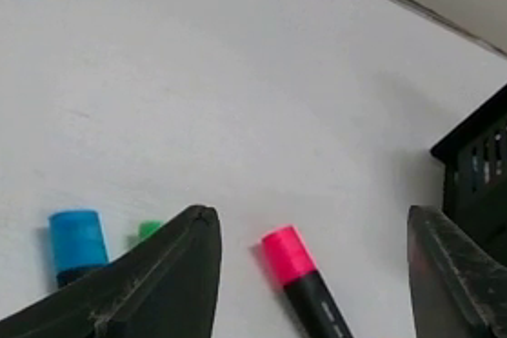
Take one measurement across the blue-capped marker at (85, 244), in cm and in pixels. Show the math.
True size ≈ 2.5 cm
Endpoints: (53, 251), (105, 241)
Size in the image = √((105 − 53)² + (251 − 241)²) = 53 px
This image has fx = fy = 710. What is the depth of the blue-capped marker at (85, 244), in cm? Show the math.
Depth = focal length × true size / size in the image = 710 × 2.5 / 53 = 33.5 cm
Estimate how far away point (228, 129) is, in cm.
48.3
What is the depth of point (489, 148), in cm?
55.0
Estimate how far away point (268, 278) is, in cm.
42.9
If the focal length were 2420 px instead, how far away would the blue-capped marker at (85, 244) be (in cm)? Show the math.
Depth = focal length × true size / size in the image = 2420 × 2.5 / 53 = 114.2 cm
